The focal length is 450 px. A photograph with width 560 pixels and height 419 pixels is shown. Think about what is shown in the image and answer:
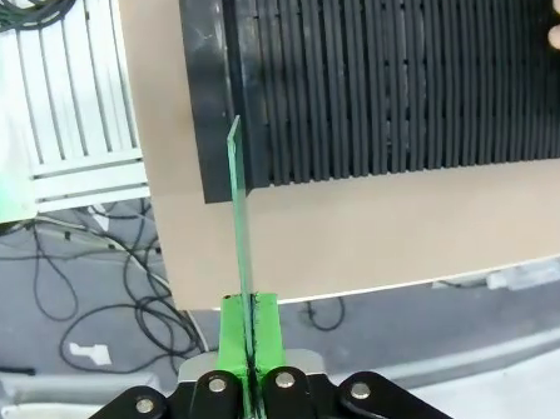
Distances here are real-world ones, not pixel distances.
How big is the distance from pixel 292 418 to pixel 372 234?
31.6 cm

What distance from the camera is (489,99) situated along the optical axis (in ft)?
1.126

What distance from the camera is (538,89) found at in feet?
1.122

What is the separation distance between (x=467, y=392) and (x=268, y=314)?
1.695 meters

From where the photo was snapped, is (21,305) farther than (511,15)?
Yes

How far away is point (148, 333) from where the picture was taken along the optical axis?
143.8 centimetres

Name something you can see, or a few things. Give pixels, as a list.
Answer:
- BCB [239, 213]

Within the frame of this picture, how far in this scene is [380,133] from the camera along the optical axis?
1.137 ft

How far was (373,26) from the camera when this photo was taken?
0.317m

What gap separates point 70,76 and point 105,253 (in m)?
0.961

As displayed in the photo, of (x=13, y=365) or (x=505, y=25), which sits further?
(x=13, y=365)

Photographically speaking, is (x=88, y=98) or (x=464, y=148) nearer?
(x=464, y=148)

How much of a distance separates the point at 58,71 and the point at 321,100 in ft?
1.039

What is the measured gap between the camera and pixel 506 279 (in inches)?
59.00

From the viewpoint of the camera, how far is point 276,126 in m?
0.336

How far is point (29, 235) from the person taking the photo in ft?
4.219

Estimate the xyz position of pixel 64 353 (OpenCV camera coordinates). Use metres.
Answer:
(-0.773, 0.518, 1.449)

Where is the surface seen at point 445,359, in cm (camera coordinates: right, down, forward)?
(63.5, 57.7, 160.0)
